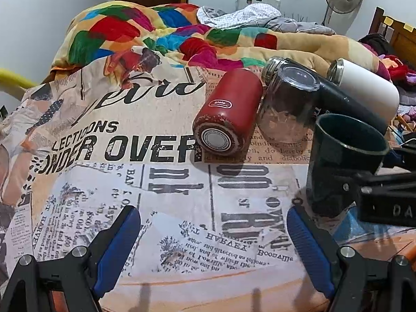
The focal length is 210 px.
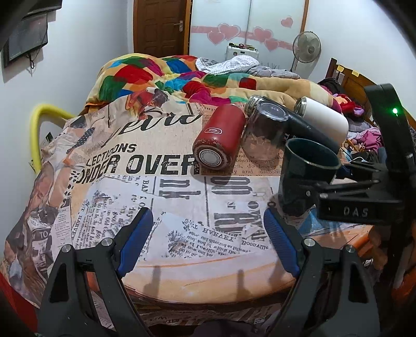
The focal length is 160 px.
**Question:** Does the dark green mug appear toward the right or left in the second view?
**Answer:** Right

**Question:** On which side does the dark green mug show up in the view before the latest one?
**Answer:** Right

